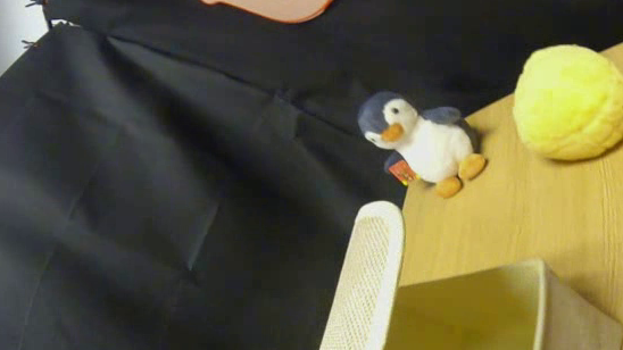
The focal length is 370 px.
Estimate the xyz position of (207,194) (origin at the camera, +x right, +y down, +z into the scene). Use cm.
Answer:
(-27.9, 5.3, 98.1)

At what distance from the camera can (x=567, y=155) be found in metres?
0.388

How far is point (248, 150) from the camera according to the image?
107.1 cm

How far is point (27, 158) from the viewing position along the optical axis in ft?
2.799

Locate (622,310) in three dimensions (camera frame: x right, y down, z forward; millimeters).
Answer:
(304, 128, 245)

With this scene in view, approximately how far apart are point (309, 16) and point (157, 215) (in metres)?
0.674

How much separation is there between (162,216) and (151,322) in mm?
313

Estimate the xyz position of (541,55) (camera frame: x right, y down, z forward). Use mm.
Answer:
(308, -214, 426)

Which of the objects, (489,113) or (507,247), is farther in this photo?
(489,113)

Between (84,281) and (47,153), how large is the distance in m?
0.435

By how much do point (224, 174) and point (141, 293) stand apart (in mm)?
430

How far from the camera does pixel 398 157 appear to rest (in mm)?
663

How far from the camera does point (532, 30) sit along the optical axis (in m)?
0.563

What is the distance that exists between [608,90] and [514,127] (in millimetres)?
247

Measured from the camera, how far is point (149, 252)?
874 mm

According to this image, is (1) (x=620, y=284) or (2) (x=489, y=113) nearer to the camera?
(1) (x=620, y=284)

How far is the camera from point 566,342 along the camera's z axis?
173mm

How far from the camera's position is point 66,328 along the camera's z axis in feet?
2.360

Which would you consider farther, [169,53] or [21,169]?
[169,53]

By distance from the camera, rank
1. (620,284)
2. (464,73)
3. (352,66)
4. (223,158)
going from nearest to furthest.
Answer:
(620,284)
(464,73)
(352,66)
(223,158)

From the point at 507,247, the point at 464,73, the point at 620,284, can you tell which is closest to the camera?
the point at 620,284

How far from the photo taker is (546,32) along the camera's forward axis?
0.549 meters

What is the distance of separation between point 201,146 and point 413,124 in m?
0.645
